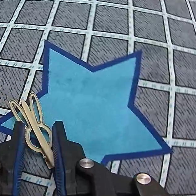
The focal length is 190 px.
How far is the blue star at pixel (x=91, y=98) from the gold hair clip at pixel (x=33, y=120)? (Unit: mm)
It's about 46 mm.

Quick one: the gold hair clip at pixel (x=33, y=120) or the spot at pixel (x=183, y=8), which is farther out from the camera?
Looks like the spot at pixel (x=183, y=8).

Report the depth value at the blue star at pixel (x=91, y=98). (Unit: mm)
Looks like 144 mm.

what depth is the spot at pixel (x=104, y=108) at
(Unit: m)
Estimated at 0.142 m.

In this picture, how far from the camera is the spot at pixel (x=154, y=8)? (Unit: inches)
I'd estimate 7.4 in.

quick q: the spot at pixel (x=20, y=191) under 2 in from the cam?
No

